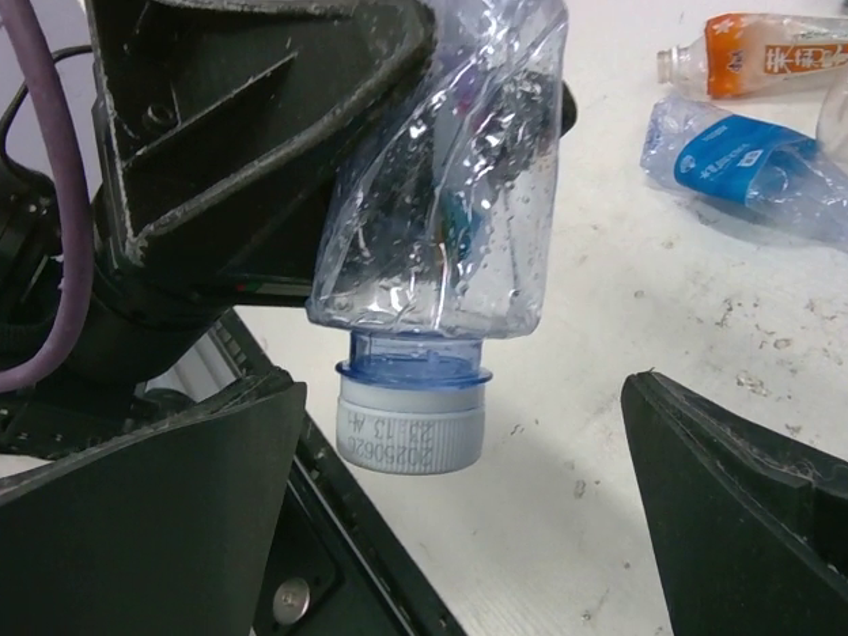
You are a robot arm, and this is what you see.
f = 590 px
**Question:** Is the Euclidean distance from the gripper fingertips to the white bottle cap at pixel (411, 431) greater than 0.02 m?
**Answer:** Yes

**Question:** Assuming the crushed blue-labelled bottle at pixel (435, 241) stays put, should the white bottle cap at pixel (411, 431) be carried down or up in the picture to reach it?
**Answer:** Up

